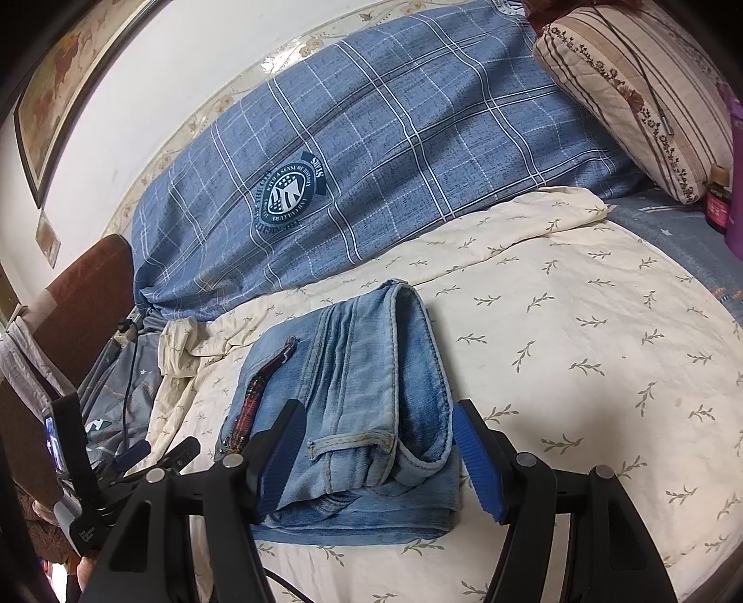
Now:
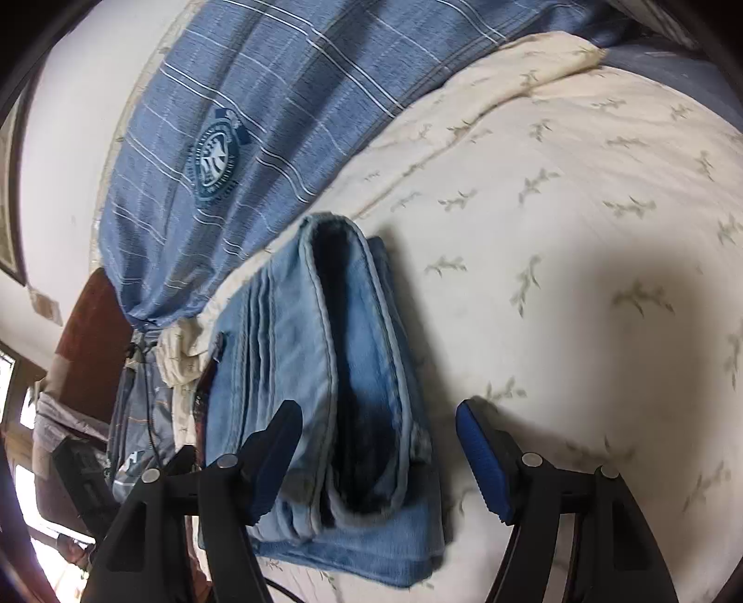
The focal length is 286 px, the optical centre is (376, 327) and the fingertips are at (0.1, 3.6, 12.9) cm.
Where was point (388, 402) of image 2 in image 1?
[437, 405]
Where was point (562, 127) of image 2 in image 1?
[564, 267]
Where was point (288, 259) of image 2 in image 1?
[373, 303]
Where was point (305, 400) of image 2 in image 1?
[373, 397]
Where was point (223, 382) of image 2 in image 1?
[290, 374]
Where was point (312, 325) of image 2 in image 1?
[384, 351]
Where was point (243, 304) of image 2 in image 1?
[322, 323]
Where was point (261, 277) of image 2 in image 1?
[345, 309]
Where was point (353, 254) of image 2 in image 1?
[415, 315]
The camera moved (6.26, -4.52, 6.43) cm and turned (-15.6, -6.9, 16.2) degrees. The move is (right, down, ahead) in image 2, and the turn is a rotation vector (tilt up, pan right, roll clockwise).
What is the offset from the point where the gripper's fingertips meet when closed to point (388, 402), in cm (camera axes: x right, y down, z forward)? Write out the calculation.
In image 1: (437, 405)
Lens distortion: small
Corrected for the turn = (437, 405) rotated by (15.6, 6.9, -16.2) degrees = (480, 303)
Parallax in y = 303 - 402 = -99 px
Pixels from centre = 303 - 327 = -24 px
Depth = (focal length * move down - pixels from centre * move ahead) / parallax = (286 * (-4.52) - (-24) * 6.43) / (-99) = (-1292.72 - (-154.32)) / (-99) = -1138.4 / (-99) = 11.5 cm
Right of the camera = (x - centre x) * depth / focal length = (388 - 376) * 11.5 / 286 = 0.5 cm
Down from the camera = (y - centre y) * depth / focal length = (402 - 327) * 11.5 / 286 = 3.0 cm
Offset = (right, down, depth) - fingertips = (0.5, 3.0, 11.5) - (0.1, 3.6, 12.9) = (0.4, -0.6, -1.4) cm
If I closed now, would that point be between the fingertips? yes
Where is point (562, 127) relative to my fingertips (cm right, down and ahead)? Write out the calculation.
In image 1: (564, 267)
Lens distortion: too large to triangulate
Depth ≈ 11.0 cm
Right of the camera ≈ 11.0 cm
Down from the camera ≈ -11.8 cm
Offset = (right, down, depth) - fingertips = (11.0, -11.8, 11.0) - (0.1, 3.6, 12.9) = (10.9, -15.4, -1.9) cm
If I closed now, would that point be between the fingertips? no
